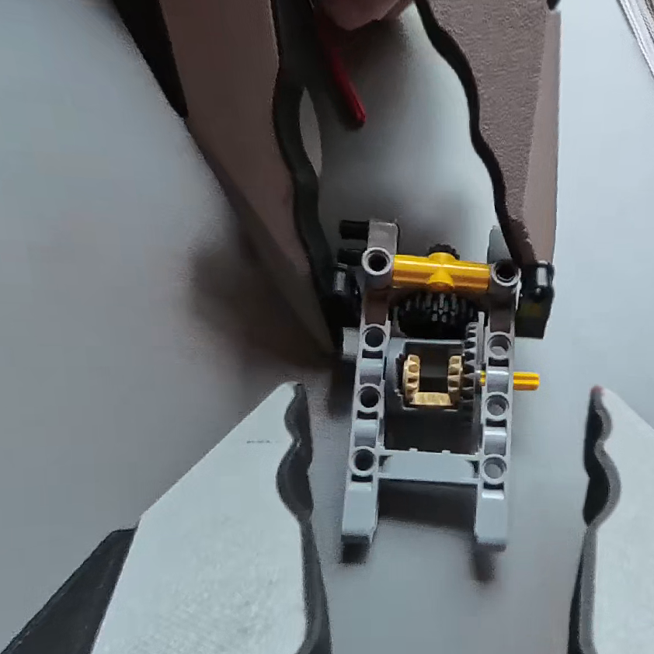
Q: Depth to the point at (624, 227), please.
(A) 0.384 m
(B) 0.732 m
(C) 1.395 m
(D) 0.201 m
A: (D) 0.201 m
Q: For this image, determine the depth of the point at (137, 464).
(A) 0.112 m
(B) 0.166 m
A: (B) 0.166 m
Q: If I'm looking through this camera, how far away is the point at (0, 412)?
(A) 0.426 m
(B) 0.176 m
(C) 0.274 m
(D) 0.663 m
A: (B) 0.176 m
